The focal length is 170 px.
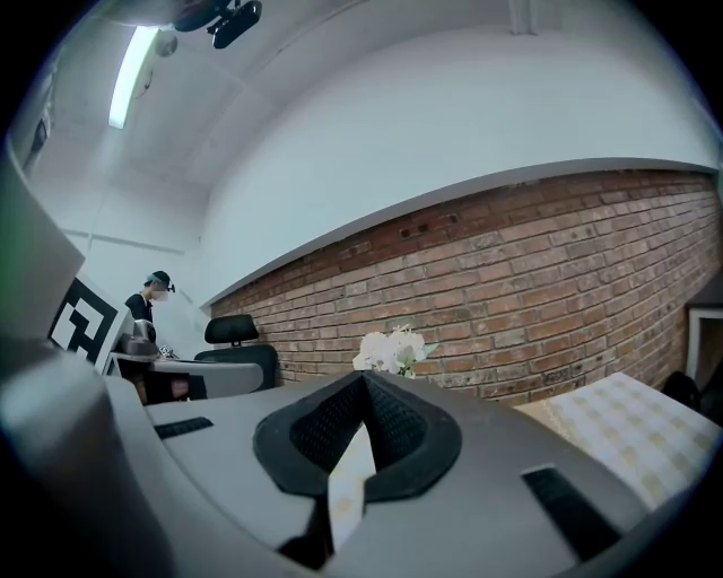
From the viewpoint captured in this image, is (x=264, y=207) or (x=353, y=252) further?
(x=264, y=207)

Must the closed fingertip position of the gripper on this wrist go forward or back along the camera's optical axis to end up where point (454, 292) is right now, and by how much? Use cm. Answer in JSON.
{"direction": "forward", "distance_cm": 46.7}

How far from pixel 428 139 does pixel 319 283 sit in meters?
0.808

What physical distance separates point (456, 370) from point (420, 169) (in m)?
0.730

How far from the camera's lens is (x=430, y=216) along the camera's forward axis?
63.1 centimetres

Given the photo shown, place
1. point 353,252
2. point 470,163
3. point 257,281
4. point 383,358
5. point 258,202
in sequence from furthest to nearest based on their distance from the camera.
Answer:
point 257,281, point 258,202, point 353,252, point 470,163, point 383,358

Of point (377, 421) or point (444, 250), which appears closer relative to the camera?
point (377, 421)

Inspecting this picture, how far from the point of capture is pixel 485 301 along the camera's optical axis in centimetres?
52.0

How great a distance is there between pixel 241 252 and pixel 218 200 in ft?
4.349

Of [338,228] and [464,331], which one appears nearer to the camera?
[464,331]

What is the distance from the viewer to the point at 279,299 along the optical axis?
101.4cm

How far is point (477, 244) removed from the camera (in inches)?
21.46

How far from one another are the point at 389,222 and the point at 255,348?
1.060 metres

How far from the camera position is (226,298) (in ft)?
4.777

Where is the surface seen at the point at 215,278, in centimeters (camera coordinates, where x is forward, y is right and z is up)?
(132.2, -140.5, 8.6)

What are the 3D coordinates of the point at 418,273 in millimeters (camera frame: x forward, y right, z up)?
(640, 212, 52)

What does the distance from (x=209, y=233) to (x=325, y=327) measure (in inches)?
79.67

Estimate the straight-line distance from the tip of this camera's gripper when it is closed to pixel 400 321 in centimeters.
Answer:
57.7

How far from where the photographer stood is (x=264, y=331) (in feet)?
3.522

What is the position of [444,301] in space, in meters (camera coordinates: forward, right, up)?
(0.587, 0.295, -0.054)

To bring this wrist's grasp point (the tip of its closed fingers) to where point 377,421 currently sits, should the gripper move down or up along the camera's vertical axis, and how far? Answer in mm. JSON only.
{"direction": "down", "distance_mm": 25}

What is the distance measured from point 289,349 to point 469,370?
92.2cm

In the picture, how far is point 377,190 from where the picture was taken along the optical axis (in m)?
0.586

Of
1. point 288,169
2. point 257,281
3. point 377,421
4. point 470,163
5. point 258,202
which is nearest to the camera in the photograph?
point 377,421

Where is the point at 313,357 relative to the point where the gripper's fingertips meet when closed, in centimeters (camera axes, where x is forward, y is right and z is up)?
(74.3, -25.8, -31.9)

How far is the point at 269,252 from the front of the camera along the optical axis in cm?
87.0

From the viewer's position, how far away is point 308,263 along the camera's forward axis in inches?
35.98
